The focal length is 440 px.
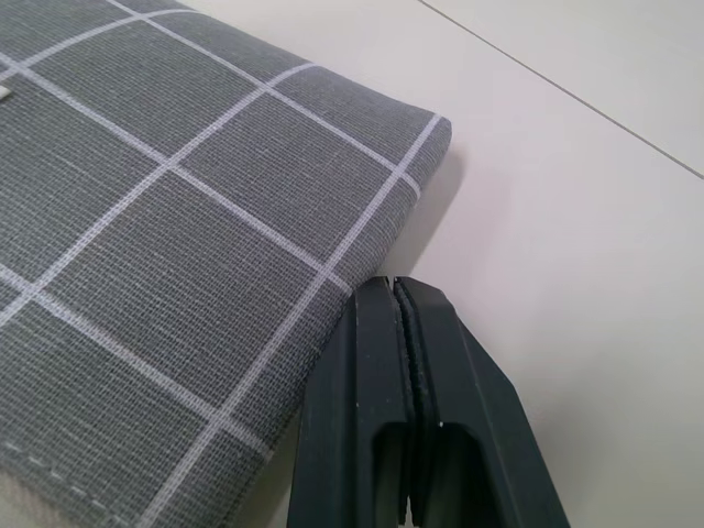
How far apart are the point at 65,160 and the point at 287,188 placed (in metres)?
0.04

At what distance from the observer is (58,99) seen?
0.302 feet

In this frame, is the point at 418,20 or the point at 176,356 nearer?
the point at 176,356

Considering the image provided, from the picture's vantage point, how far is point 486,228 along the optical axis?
11.9 centimetres

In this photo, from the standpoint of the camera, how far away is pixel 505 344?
102mm

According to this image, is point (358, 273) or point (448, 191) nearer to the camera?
point (358, 273)

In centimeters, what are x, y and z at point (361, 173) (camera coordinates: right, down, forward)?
(0.3, -2.1, 10.1)

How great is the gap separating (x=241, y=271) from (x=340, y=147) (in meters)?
0.04

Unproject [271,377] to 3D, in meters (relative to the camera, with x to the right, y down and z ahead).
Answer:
(-0.013, 0.020, 0.075)

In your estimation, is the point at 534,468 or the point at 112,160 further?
the point at 112,160

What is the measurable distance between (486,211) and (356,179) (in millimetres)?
43

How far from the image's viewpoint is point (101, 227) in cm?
8.0

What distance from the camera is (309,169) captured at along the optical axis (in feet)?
0.32

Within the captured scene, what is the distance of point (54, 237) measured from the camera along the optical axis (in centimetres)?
7.8

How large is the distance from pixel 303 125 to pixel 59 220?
5.5 centimetres

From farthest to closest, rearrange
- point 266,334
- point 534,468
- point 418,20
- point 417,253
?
point 418,20
point 417,253
point 266,334
point 534,468

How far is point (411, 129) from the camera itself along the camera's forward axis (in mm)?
113

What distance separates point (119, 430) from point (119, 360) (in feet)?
0.04

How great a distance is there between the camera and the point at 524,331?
0.10m

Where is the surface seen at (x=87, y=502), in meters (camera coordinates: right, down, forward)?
(-0.038, 0.035, 0.062)

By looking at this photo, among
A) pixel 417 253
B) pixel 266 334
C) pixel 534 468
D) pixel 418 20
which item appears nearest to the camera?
pixel 534 468

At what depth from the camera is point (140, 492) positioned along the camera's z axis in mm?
63
